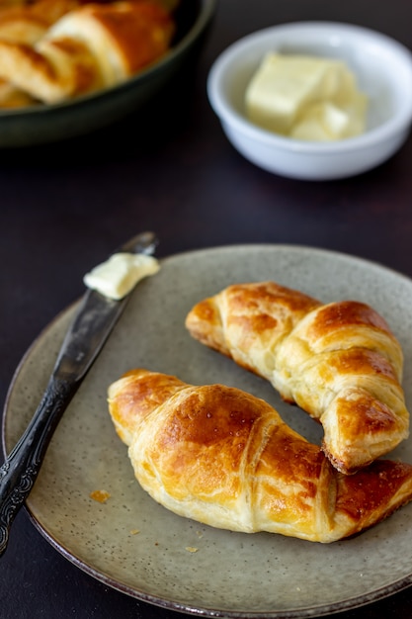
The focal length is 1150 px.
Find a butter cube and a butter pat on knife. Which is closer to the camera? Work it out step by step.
Butter cube: at (305, 98), depth ≈ 67.2 cm
Butter pat on knife: at (121, 274), depth ≈ 58.1 cm
Compare the depths: 58.1 < 67.2
Closer: butter pat on knife
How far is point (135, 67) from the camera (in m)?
0.688
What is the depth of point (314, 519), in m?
0.461
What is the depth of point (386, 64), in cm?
71.8
